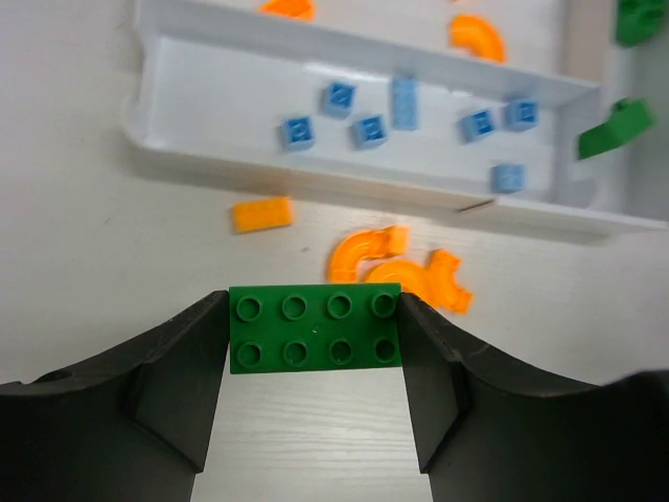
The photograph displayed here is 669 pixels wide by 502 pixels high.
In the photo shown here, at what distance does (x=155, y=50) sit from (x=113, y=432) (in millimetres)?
221

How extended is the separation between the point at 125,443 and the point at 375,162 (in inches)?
8.16

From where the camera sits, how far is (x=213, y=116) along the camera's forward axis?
23.1 cm

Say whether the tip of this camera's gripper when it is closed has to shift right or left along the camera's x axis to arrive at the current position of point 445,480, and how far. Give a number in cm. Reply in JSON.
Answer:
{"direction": "right", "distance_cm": 3.0}

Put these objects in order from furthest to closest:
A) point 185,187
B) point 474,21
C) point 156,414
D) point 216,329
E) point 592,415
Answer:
point 474,21
point 185,187
point 216,329
point 156,414
point 592,415

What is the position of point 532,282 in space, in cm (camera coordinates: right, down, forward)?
(13.0, 1.7, 27.1)

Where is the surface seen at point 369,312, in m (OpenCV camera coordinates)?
(0.011, 0.019, 0.143)

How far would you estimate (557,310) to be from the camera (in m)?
0.274

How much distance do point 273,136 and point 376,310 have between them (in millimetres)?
138

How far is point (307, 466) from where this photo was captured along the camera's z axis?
0.238m

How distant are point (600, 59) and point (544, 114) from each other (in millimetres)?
42

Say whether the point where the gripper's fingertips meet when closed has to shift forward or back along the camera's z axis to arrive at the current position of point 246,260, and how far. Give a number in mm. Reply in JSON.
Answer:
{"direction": "forward", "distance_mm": 85}

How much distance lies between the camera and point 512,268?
0.881ft

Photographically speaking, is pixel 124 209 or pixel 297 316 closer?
pixel 297 316

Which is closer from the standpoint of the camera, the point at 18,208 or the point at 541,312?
the point at 18,208

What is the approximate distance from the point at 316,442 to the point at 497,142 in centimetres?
21.8

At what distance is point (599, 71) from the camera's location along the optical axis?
24.4cm

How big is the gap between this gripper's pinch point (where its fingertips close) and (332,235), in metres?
0.100

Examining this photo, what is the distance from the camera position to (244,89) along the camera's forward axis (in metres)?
0.234

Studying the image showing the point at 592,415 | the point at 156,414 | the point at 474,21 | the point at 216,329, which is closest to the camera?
the point at 592,415

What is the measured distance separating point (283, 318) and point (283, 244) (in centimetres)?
10.4

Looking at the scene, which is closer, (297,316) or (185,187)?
(297,316)

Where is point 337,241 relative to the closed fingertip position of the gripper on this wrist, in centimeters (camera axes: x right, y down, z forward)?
(0.6, -2.6, 9.6)

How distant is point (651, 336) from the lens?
11.37 inches

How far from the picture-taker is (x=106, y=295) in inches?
8.63

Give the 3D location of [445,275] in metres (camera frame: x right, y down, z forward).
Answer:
(0.067, 0.011, 0.252)

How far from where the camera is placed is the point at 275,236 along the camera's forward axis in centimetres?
23.8
